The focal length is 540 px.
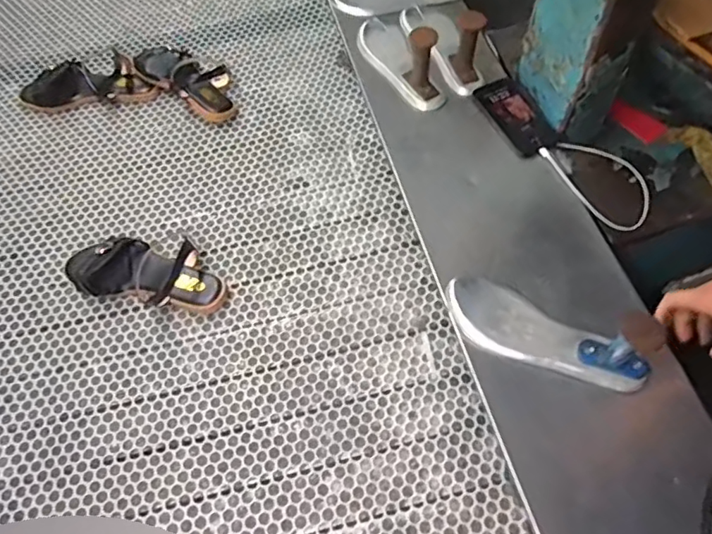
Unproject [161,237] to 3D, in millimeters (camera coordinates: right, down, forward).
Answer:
(-287, -44, 795)

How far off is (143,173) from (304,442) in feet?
1.673

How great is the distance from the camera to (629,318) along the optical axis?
0.559 metres

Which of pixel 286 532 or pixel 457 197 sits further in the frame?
pixel 457 197

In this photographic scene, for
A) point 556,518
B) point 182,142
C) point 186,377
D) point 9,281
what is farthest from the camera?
point 182,142

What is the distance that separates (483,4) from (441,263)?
2.178 meters

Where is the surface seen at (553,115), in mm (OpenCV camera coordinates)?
(303, -233, 828)

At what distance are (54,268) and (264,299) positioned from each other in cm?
31.5

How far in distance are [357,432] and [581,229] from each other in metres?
0.408

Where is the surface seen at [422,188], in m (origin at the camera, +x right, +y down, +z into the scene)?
(0.096, -0.113, 0.775)

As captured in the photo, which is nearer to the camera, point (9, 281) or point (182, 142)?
point (9, 281)

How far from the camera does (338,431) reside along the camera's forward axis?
2.102 feet

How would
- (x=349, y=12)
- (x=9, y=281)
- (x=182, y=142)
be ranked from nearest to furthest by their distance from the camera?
1. (x=9, y=281)
2. (x=182, y=142)
3. (x=349, y=12)

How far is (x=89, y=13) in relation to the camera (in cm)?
106.0

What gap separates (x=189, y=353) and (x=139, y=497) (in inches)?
6.89

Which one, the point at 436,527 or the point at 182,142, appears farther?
the point at 182,142

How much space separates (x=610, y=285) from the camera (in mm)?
691

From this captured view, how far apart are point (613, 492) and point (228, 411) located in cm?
44.4

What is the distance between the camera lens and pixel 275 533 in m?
0.588

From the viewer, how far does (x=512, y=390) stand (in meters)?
0.621

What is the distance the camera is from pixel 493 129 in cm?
82.9

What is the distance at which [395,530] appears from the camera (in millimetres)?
583

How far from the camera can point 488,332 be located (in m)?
0.650
